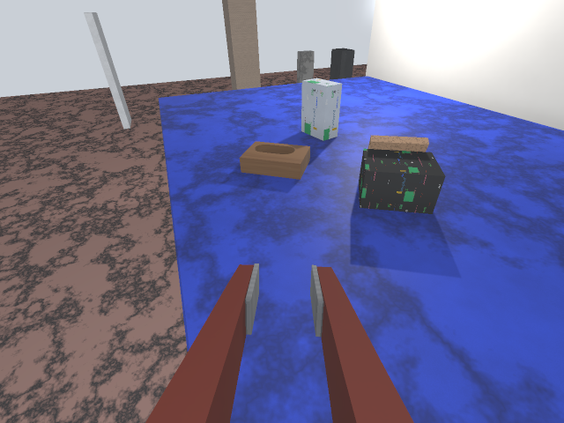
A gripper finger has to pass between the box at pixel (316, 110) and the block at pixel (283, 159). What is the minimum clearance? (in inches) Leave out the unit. 3.8
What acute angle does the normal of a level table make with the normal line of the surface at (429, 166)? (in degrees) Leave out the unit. 0
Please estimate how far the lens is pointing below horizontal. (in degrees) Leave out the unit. 35
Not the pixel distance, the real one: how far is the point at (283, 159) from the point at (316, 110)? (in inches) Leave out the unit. 6.9
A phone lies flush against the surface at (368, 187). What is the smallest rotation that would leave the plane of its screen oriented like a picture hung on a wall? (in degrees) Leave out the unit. 0
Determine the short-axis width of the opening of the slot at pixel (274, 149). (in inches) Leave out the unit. 1.3
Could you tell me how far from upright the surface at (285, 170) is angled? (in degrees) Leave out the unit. 0
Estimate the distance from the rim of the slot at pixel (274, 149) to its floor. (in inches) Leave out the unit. 0.6
